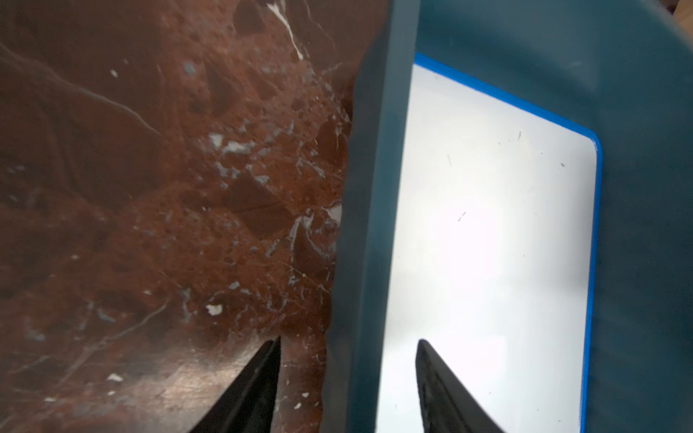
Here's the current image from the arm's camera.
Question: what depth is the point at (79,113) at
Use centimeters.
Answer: 9.4

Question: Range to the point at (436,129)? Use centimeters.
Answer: 13.5

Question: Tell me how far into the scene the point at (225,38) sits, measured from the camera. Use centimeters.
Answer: 11.2

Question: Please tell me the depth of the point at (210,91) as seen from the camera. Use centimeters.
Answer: 11.0

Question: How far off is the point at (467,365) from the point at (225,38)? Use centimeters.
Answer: 20.8

